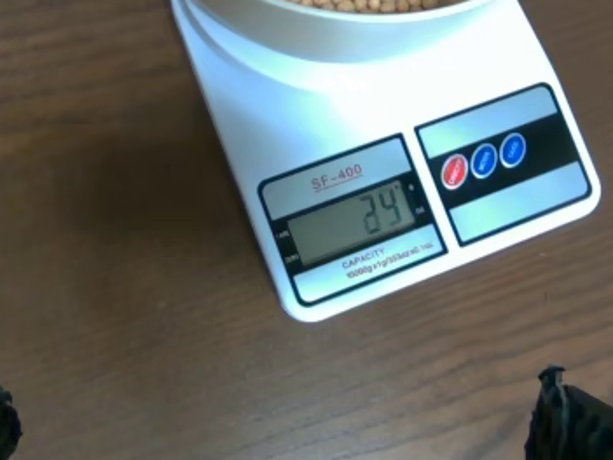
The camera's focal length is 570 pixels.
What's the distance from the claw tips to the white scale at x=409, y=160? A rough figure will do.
17 centimeters
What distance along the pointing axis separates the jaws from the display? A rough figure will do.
14 centimeters
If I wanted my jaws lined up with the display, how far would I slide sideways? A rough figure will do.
4 centimeters right
